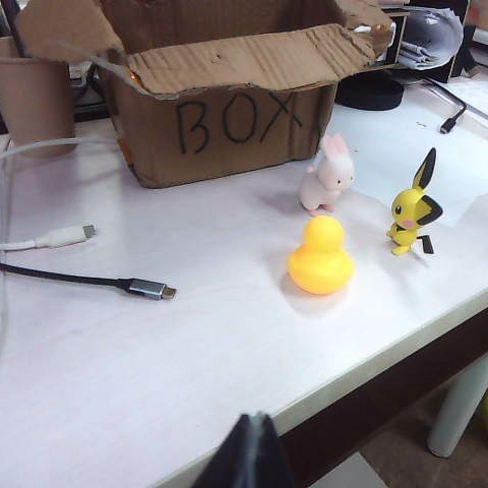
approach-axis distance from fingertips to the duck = 18.8 cm
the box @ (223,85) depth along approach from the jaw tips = 23.7 cm
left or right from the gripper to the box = left
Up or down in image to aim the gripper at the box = up
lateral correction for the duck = 1.9 cm right
